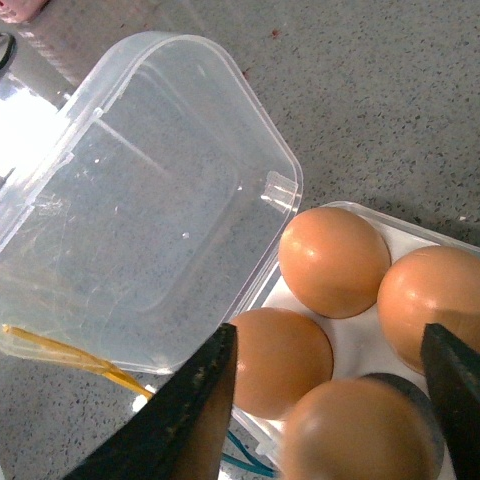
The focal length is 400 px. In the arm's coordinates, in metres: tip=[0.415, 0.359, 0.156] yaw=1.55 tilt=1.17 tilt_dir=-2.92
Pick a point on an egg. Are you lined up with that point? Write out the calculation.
Egg: pixel (358, 430)
Spot straight below the gripper: (383, 379)
Error right in the image: about 0.007 m, ignoring height (the point only appears left of the landing spot because of the viewpoint)
Error up in the image: about -0.023 m
Image right, in the arm's axes = (cos(yaw), sin(yaw)) = (cos(1.55), sin(1.55)) = (0.021, 1.000)
Image up, in the arm's axes = (-sin(yaw), cos(yaw)) = (-1.000, 0.021)
Move = error right * image right + error up * image up = 0.007 * (0.021, 1.000) + (-0.023) * (-1.000, 0.021) = (0.023, 0.007) m
Goal = tip + move = (0.415, 0.359) + (0.023, 0.007) = (0.438, 0.366) m
Length of the move = sqrt(0.023^2 + 0.007^2) = 0.024 m
Lined up (within 0.02 m)? 0.024 >= 0.02, so no
